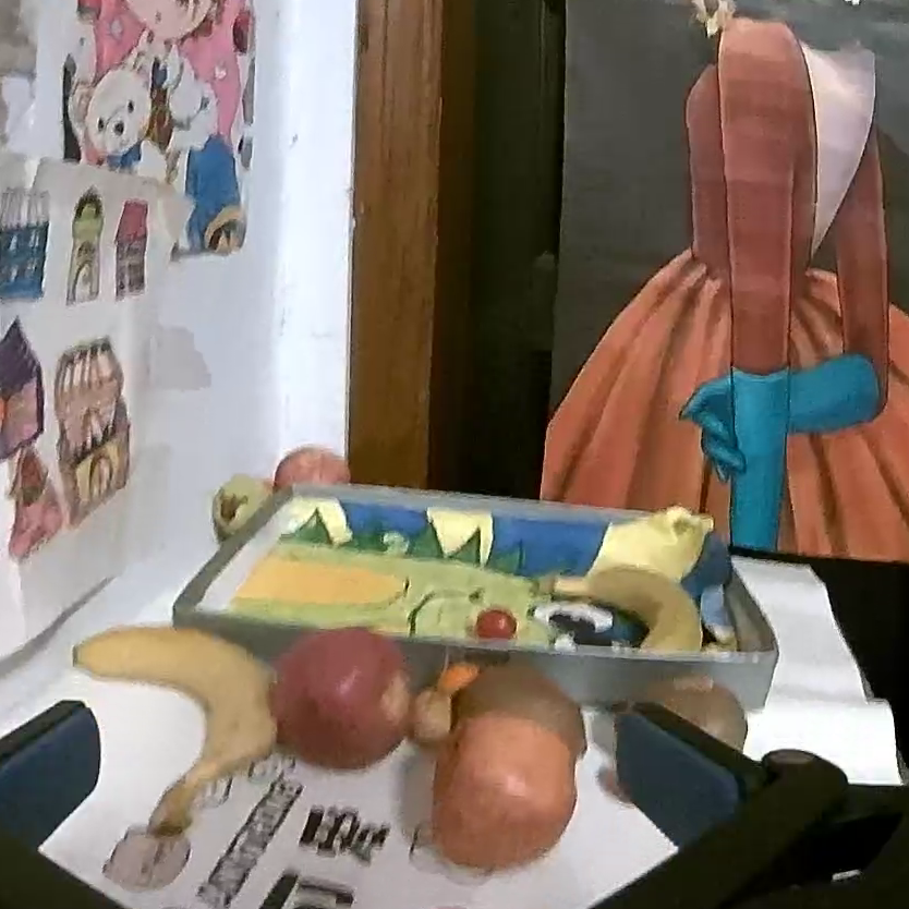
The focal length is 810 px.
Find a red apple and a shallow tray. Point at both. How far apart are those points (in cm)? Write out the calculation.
Red apple: pixel (341, 695), depth ≈ 35.7 cm
Shallow tray: pixel (752, 654), depth ≈ 44.3 cm
Offset across the image ≈ 24.6 cm
Depth offset = 44.3 − 35.7 = 8.6 cm
Total distance = √(offset across the image² + depth offset²) = √(24.6² + 8.6²) = 26.1 cm
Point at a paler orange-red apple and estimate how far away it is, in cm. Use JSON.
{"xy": [505, 794], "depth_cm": 29.6}
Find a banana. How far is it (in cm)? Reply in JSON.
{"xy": [663, 603], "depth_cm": 48.8}
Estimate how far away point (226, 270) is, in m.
0.620
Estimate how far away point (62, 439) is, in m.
0.436
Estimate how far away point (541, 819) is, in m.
0.295
